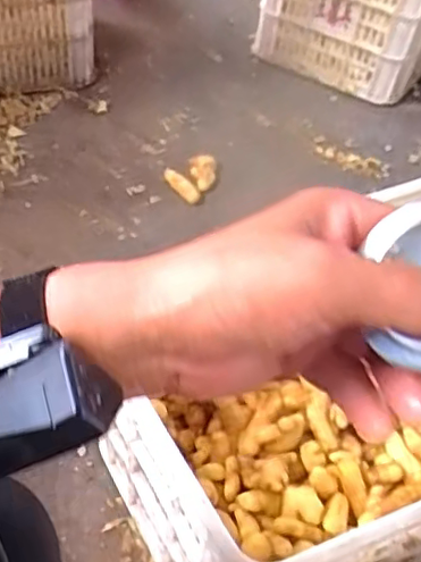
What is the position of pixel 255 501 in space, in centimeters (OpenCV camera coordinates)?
(5.3, 25.5, 73.5)

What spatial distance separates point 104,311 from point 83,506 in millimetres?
654

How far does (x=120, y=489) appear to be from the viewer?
827 millimetres

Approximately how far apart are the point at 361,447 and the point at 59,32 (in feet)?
3.390

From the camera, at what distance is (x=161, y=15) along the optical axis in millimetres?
1571

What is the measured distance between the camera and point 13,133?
4.372 feet

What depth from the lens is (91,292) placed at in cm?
25.1

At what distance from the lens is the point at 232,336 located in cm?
24.3

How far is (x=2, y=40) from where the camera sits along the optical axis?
138.7cm

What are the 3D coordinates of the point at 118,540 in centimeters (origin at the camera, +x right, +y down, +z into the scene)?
(-11.6, 33.4, 78.6)

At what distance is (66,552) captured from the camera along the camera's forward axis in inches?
30.21

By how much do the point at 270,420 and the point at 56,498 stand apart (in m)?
0.307

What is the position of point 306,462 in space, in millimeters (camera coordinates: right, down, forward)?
(112, 215, 763)

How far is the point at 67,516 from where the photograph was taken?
2.657ft

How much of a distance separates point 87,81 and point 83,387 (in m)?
1.365

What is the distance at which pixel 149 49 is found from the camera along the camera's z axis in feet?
4.764

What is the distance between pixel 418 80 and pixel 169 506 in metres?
1.196

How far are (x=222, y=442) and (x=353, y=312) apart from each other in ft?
1.925
